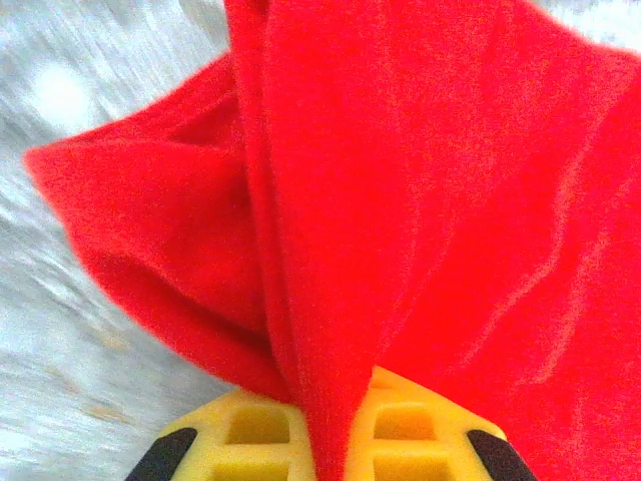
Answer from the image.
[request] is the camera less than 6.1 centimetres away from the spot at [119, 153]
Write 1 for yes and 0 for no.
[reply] 0
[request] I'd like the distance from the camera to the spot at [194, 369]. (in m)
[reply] 0.114 metres
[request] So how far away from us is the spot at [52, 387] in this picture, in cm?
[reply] 10.7 centimetres
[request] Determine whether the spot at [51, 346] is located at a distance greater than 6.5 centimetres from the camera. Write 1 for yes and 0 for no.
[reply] 1
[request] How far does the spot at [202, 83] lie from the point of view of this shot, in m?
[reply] 0.117 metres
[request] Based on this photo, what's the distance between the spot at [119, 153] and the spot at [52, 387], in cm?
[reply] 6.7 centimetres
